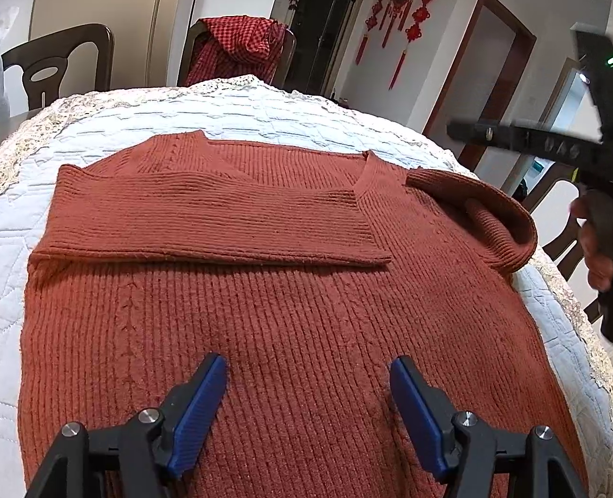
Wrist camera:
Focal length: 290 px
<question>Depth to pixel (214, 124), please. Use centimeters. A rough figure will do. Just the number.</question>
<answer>31</answer>
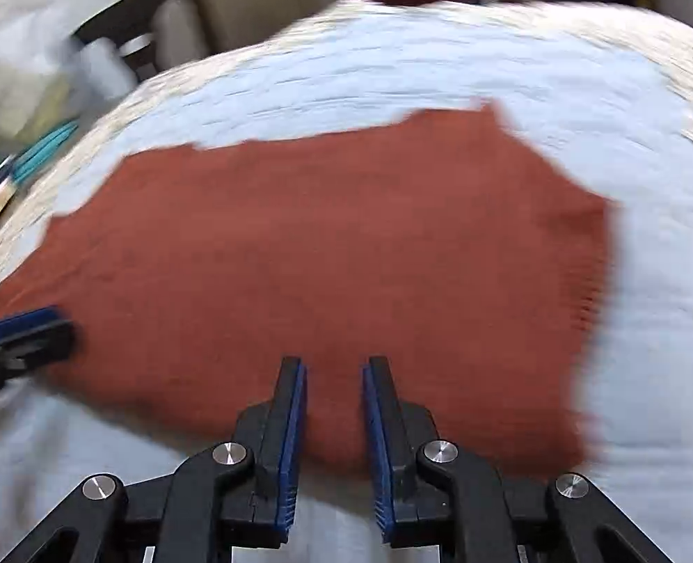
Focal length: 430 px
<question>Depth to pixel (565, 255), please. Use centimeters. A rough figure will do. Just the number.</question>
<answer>13</answer>
